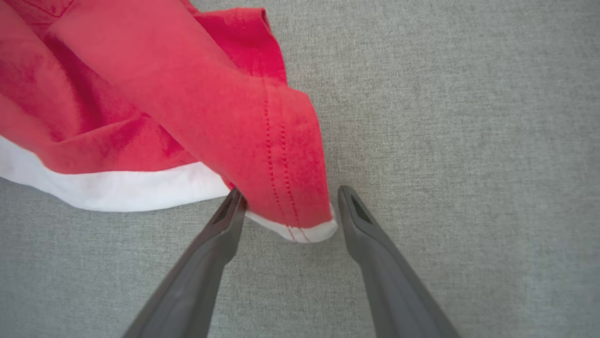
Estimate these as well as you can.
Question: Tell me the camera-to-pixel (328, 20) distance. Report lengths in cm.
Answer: about 12.4 centimeters

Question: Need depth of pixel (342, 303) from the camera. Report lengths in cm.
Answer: about 9.9 centimeters

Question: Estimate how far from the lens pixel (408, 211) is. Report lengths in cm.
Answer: about 10.0 centimeters

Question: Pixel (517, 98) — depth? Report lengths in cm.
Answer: about 10.2 centimeters

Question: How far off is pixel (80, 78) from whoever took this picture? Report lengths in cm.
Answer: about 12.6 centimeters

